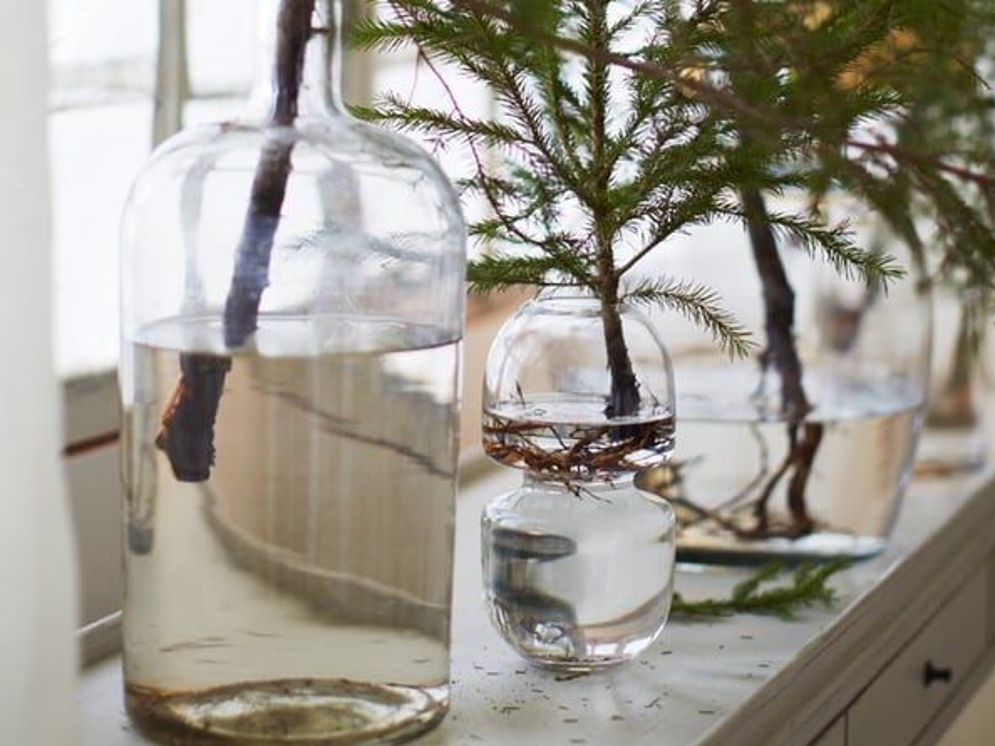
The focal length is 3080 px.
(1) So how far away from us is the large clear glass bottle seen at (288, 428) in this picture, in m? Just the number.
Solution: 1.70
(2) Depth of the table drawer seen at (913, 689) from the viewer, in m? Just the number.
Solution: 2.19
(3) What distance is the glass bottle base seen at (285, 716) from the camera at, in m? Just the number.
Solution: 1.73
